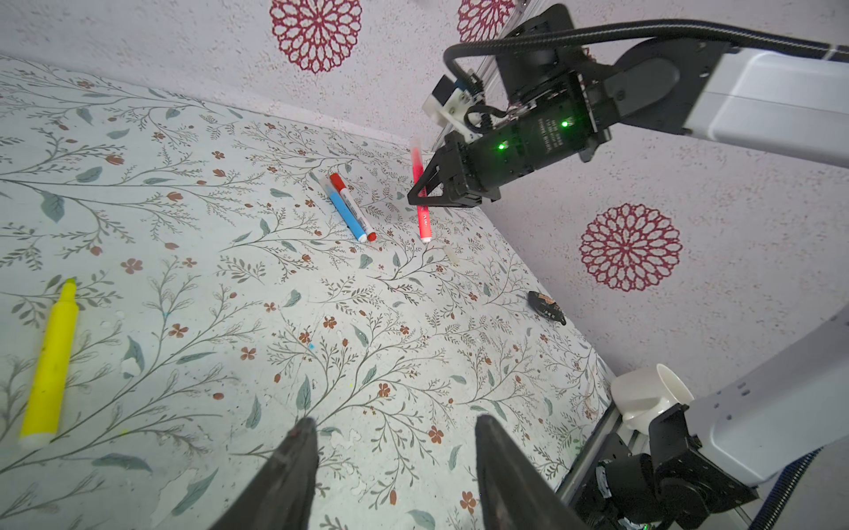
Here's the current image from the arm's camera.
If the blue pen at pixel (337, 201) and the yellow pen at pixel (51, 389) were towed in a line straight toward the camera, would the yellow pen at pixel (51, 389) be in front?
=> Yes.
Taking error as where the robot ended minus where it should be, in image x increasing rightward: if it should be at the pink-red pen at pixel (426, 234) but ended at the yellow pen at pixel (51, 389), is the error negative or positive?
=> Negative.
In a camera frame with z pointing forward, is the z-offset from the yellow pen at pixel (51, 389) to the blue pen at pixel (337, 201) negative or positive?
=> Positive.
In a copy of this image mirrored left-to-right, is the yellow pen at pixel (51, 389) to the right or left of the blue pen at pixel (337, 201)?
=> Right.
